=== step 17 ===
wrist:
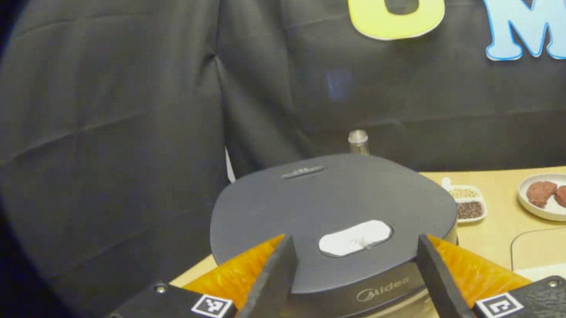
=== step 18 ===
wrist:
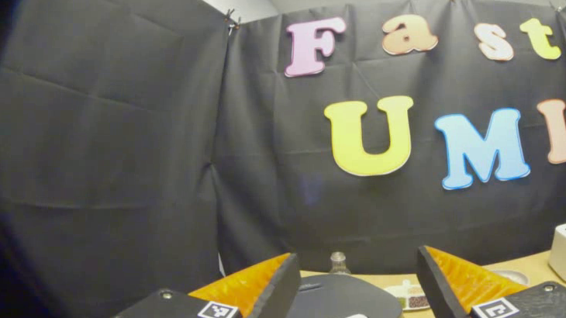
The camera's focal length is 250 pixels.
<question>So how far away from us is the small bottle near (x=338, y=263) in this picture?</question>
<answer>roughly 63.8 centimeters</answer>
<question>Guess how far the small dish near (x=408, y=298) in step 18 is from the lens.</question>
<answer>roughly 54.9 centimeters</answer>
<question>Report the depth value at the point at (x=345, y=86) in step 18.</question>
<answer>roughly 96.1 centimeters</answer>
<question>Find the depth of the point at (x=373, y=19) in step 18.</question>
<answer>roughly 95.7 centimeters</answer>
